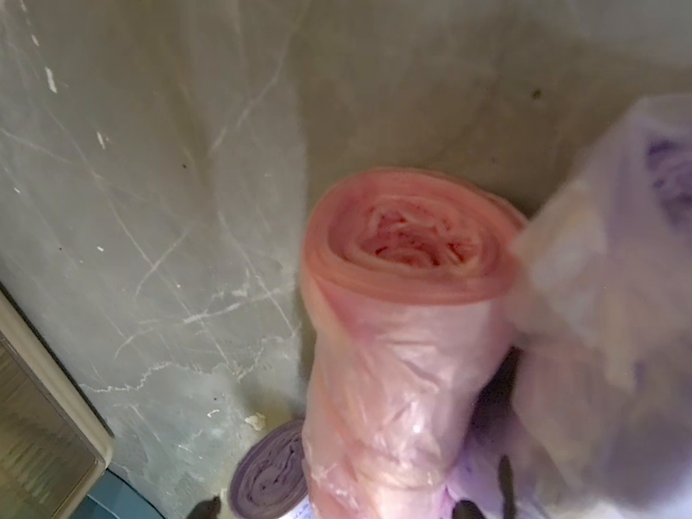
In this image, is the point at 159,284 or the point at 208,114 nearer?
the point at 208,114

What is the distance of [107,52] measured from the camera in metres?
0.107

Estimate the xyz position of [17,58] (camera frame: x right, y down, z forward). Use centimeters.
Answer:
(-8.6, -4.9, 12.0)

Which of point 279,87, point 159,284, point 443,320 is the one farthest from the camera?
point 159,284

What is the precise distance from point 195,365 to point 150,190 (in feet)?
0.256

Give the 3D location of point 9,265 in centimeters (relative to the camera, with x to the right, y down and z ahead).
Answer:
(-14.6, 0.3, 19.9)

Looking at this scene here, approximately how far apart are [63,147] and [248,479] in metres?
0.113

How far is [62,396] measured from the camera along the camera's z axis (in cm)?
24.1

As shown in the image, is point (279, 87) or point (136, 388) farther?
point (136, 388)

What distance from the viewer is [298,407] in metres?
0.170

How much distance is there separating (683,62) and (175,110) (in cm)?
9.6

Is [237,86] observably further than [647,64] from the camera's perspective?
Yes

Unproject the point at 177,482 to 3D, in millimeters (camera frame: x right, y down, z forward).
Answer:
(-105, 130, 293)

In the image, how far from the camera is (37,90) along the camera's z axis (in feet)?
0.407

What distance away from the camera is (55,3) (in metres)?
0.104

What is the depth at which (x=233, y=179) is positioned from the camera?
4.56 inches

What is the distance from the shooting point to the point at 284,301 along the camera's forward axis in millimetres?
137

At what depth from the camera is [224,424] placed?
0.209 meters

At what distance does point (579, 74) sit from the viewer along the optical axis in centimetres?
7.3

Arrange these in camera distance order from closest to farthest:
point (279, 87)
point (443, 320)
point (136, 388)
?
point (443, 320) → point (279, 87) → point (136, 388)

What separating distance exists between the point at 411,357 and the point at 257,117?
5.8cm
